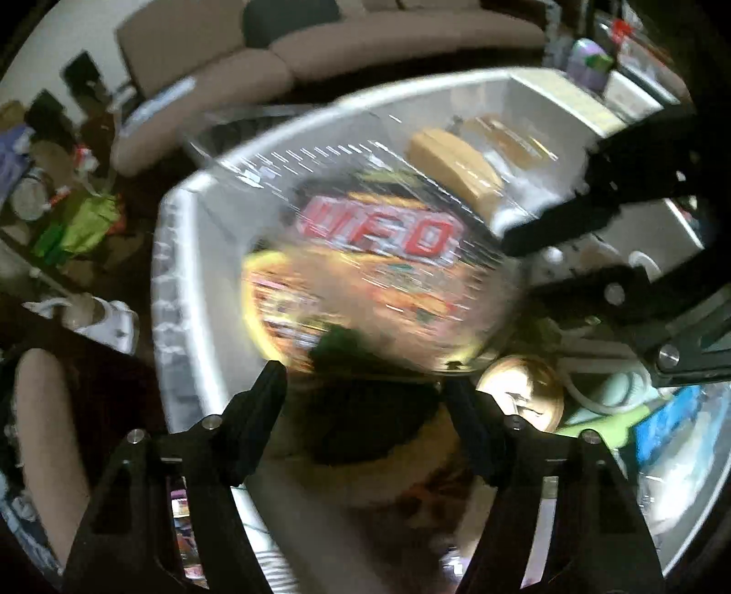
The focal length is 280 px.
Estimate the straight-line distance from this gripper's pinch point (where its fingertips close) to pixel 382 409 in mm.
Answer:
23

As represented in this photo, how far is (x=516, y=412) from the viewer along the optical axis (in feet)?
0.378

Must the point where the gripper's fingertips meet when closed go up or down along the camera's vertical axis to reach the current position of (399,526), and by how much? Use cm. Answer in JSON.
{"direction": "down", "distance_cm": 8.0}

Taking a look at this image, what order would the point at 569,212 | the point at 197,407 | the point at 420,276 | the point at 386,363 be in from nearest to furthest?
the point at 569,212 < the point at 386,363 < the point at 420,276 < the point at 197,407

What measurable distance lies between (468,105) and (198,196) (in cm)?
23.3

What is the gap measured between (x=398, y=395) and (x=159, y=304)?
10.49 inches

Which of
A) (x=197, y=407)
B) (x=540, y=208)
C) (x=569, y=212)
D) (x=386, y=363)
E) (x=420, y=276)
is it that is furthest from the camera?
(x=540, y=208)

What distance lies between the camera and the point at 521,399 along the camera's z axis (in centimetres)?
11.7

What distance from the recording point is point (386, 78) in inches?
28.74

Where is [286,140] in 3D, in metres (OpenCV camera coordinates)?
(-0.052, -0.105, 0.167)

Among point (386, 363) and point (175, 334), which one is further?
point (175, 334)

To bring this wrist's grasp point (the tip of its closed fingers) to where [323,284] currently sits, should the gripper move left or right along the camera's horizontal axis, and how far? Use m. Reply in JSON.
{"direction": "left", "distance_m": 0.024}

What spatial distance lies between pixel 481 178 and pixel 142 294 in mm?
1092

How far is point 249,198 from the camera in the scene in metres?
0.185

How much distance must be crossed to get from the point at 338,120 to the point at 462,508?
0.246m

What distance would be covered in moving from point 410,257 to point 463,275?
3.3cm

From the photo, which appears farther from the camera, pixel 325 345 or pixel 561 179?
pixel 561 179

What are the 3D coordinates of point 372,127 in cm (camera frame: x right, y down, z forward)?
(0.7, -12.6, 18.5)

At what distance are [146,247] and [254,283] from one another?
43.12 inches

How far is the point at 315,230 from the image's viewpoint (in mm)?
184

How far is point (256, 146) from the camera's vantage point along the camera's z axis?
0.537 feet

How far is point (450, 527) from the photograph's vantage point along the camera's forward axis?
99 millimetres

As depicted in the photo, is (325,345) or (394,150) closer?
(325,345)

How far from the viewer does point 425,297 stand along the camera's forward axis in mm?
155

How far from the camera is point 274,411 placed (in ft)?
0.314

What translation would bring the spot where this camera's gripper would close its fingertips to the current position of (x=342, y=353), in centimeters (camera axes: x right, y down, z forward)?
(-1.1, -0.4, 1.5)

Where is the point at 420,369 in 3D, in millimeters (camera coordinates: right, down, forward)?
(29, 38, 136)
